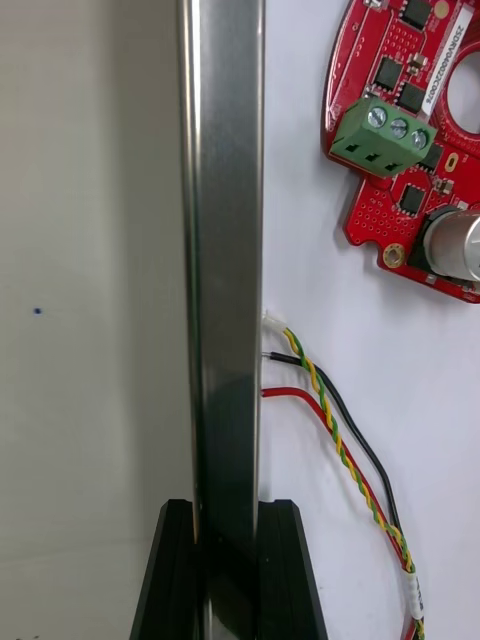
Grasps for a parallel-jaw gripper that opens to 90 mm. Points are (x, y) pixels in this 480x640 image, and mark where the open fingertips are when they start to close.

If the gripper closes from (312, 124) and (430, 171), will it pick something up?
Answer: Yes

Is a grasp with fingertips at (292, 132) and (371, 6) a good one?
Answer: No

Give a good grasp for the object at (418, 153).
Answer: [[350, 198], [403, 83]]

